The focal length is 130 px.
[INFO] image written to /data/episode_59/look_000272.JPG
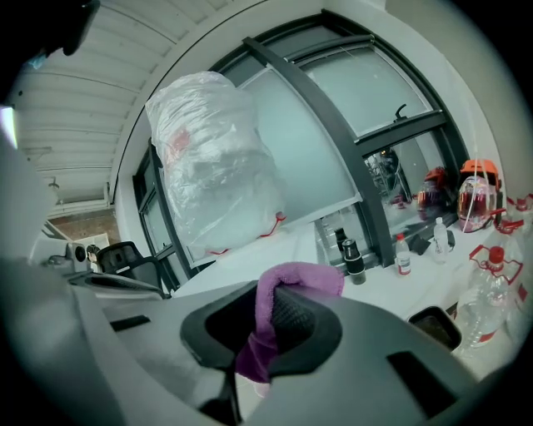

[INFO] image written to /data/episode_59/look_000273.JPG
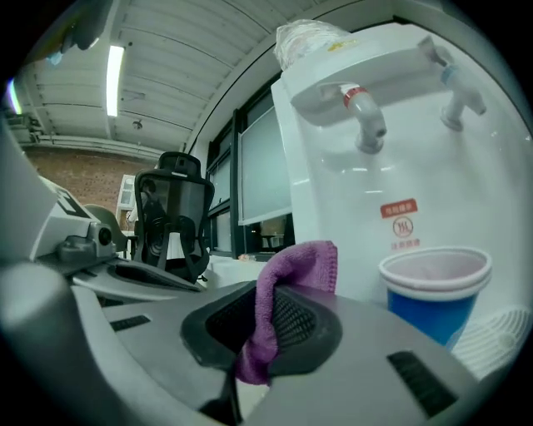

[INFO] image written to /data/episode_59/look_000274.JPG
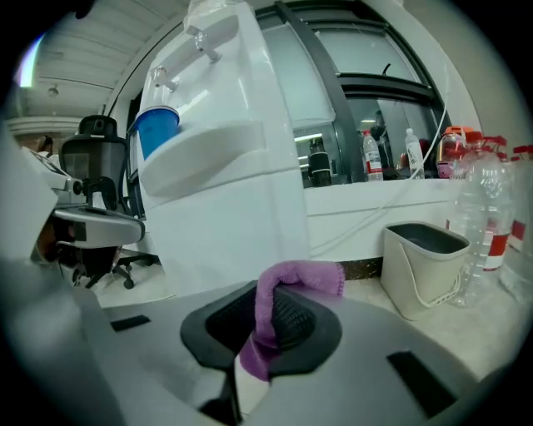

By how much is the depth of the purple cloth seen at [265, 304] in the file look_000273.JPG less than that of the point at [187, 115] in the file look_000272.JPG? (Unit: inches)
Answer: 3.6
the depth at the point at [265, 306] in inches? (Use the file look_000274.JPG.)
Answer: 3.5
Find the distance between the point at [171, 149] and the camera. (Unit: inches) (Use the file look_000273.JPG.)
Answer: 93.9
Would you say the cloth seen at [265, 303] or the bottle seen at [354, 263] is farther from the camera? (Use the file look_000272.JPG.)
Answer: bottle
